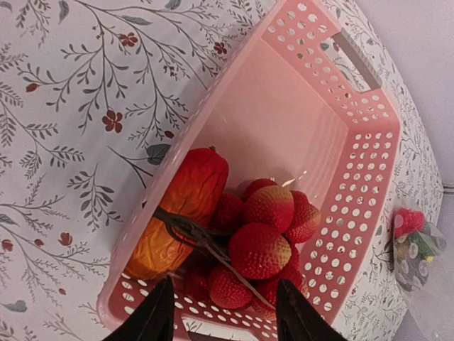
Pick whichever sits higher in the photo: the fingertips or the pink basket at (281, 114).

The pink basket at (281, 114).

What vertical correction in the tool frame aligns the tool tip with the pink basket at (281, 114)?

Up by 31 mm.

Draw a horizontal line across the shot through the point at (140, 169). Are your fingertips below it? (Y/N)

Y.

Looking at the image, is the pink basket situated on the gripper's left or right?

Right.

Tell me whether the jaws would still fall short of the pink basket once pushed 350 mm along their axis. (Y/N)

N.

